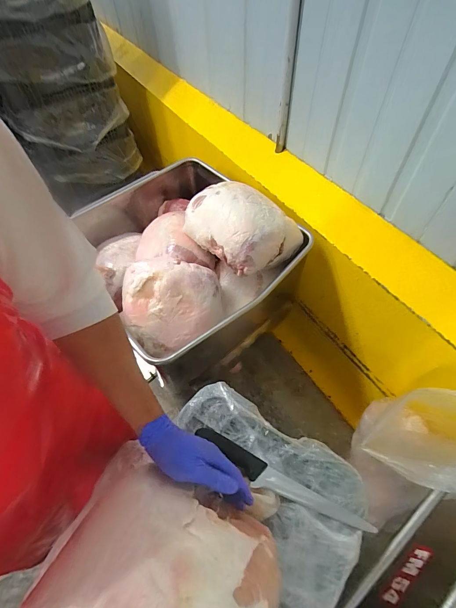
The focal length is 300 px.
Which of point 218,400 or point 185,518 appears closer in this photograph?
point 185,518

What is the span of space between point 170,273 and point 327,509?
2.039 ft

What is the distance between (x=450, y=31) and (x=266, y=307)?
35.89 inches

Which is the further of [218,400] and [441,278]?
[441,278]

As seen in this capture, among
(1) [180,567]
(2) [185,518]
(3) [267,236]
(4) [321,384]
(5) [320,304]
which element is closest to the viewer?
(1) [180,567]

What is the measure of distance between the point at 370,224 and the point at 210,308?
0.582 metres

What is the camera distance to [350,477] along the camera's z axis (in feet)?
1.709

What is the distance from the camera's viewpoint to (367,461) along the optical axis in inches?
38.64

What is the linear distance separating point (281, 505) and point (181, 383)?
597mm

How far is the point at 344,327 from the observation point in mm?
1120

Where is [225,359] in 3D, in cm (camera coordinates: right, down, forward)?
(-1.0, 19.6, 105.2)

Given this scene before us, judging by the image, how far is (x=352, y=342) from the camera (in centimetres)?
109.1

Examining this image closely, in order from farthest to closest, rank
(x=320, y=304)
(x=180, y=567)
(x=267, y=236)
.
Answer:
(x=320, y=304), (x=267, y=236), (x=180, y=567)

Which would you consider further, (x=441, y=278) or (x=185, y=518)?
(x=441, y=278)

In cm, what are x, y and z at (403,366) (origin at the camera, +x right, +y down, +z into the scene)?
(53.6, 18.9, 90.9)

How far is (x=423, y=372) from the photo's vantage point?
847 mm

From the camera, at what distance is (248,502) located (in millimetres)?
435

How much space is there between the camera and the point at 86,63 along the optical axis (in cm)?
133.4

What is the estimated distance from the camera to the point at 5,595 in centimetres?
100.2

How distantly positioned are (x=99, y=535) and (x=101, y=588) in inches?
2.31

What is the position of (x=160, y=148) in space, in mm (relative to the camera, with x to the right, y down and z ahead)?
(-429, -985, 1887)

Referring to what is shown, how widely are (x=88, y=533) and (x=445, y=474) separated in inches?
23.61

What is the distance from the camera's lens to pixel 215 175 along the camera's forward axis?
1.153 m
